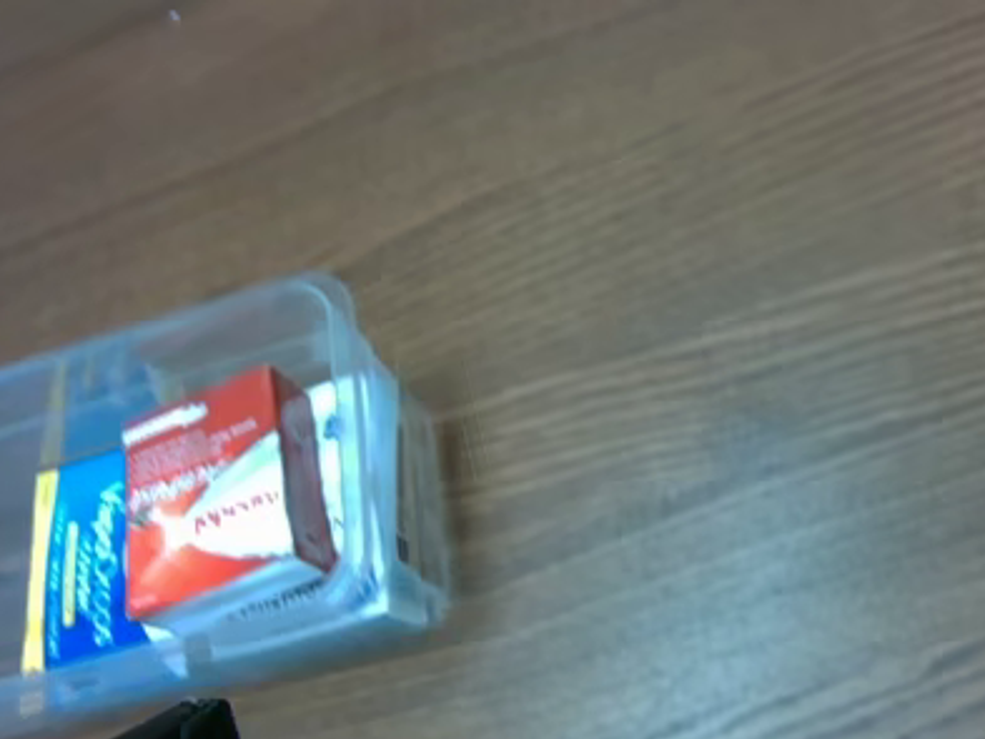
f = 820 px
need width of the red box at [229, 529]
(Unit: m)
About 0.07 m.
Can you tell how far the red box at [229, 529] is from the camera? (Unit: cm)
About 30 cm.
